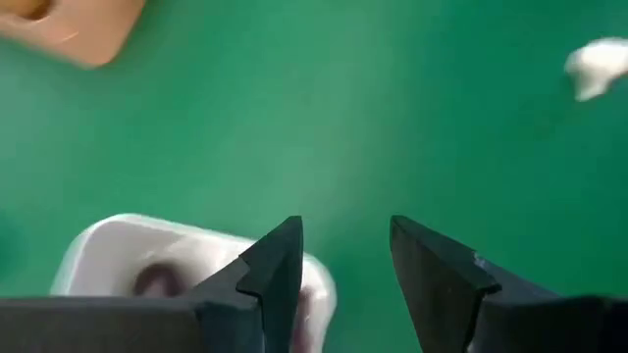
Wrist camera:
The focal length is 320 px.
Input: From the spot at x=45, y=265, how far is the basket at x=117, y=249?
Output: 11.5 centimetres.
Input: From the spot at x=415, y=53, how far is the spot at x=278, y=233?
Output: 24.3 centimetres.
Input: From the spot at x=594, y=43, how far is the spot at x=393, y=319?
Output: 28.7 centimetres.
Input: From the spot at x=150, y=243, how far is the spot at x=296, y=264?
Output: 15.7 centimetres.
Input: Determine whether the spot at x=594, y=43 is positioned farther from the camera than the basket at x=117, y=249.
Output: Yes.
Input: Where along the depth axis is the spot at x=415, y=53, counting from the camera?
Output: 27.4 centimetres.
